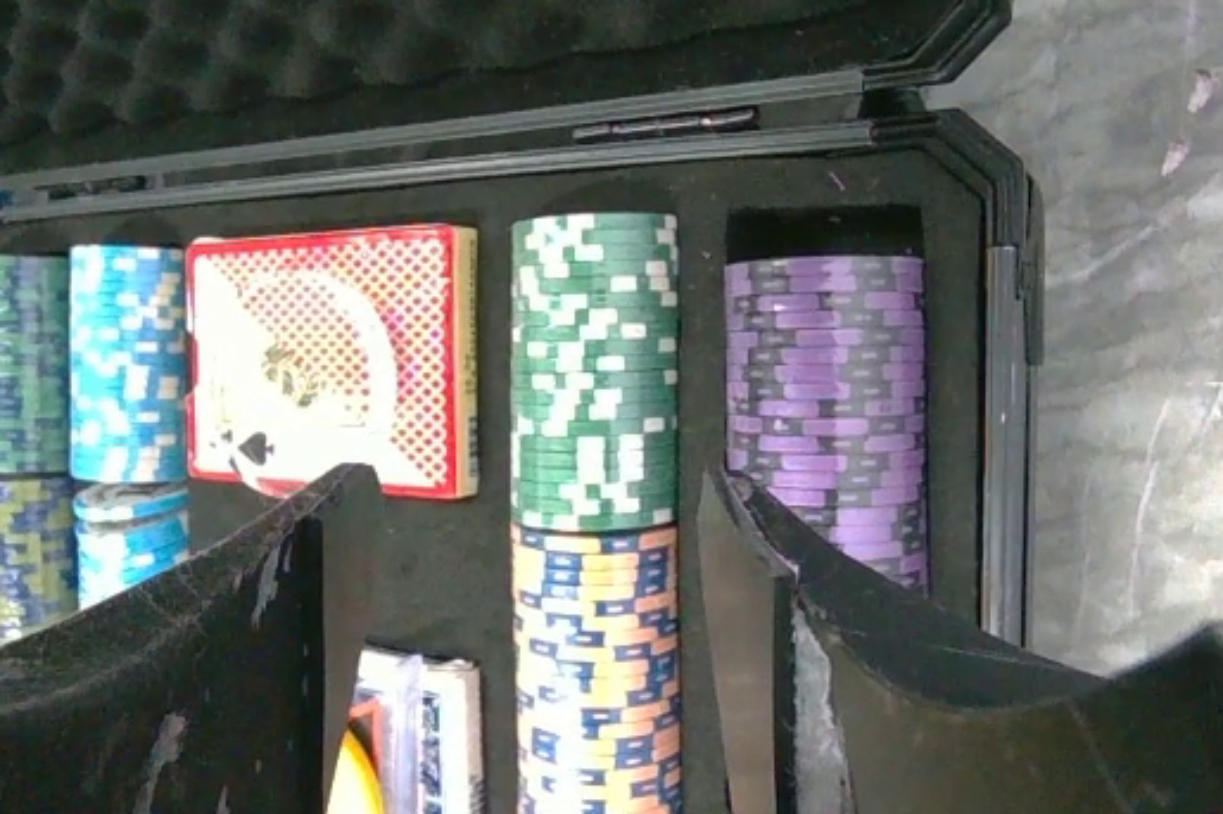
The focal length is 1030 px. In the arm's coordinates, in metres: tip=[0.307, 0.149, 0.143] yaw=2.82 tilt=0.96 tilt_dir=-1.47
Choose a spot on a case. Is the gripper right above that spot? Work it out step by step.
Case: pixel (207, 13)
Going straight down, the gripper lands at: (821, 422)
Gap right in the picture: about -0.142 m
Gap up in the picture: about 0.107 m
Picture right, in the arm's axes = (cos(yaw), sin(yaw)) = (cos(2.82), sin(2.82)) = (-0.949, 0.316)
Picture up, in the arm's axes = (-sin(yaw), cos(yaw)) = (-0.316, -0.949)
Move = gap right * picture right + gap up * picture up = -0.142 * (-0.949, 0.316) + 0.107 * (-0.316, -0.949) = (0.101, -0.146) m
New position = tip + move = (0.307, 0.149) + (0.101, -0.146) = (0.408, 0.003) m
Distance to move = sqrt(0.101^2 + (-0.146)^2) = 0.178 m
Lined up (within 0.02 m)? 0.178 >= 0.02, so no
